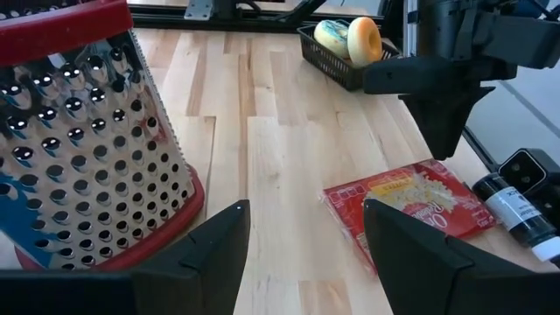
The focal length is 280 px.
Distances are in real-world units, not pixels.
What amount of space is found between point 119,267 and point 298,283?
15.1cm

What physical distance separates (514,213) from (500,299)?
12.52 inches

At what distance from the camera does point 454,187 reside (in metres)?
0.324

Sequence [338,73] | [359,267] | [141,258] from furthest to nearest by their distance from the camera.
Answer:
[338,73], [359,267], [141,258]

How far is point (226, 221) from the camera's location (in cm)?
8.3

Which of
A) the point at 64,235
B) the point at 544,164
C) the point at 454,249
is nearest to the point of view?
the point at 454,249

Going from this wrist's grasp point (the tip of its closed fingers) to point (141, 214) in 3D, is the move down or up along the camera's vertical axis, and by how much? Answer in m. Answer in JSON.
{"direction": "down", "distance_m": 0.026}

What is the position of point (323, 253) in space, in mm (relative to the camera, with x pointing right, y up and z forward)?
(40, -90, 275)

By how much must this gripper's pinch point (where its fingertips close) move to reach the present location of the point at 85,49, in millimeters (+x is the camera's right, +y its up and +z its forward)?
(-113, 77, 36)

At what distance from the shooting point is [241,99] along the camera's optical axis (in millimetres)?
432

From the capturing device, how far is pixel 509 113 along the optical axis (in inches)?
82.95

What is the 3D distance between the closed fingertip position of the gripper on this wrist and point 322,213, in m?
0.202

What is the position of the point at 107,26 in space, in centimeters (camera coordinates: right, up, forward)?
(-9.1, 6.9, 14.5)

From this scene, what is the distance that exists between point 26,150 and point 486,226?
15.18 inches

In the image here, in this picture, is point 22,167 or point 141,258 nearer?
point 22,167

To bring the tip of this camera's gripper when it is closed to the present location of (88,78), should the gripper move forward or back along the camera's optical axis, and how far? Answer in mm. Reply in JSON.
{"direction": "forward", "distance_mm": 44}

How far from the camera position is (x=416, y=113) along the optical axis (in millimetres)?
282

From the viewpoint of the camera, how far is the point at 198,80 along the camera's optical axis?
45.7cm

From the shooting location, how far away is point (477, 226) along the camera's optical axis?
290 mm

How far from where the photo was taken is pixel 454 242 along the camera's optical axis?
7.0 cm

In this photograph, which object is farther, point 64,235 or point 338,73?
point 338,73

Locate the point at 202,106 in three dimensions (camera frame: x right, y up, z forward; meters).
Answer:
(-0.116, 0.078, 0.413)

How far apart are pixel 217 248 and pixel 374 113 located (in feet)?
1.355

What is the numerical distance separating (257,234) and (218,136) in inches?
5.92

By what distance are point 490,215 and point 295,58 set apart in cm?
39.6

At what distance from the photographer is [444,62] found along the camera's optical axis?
21.9 centimetres

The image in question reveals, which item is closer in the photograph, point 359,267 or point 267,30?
point 359,267
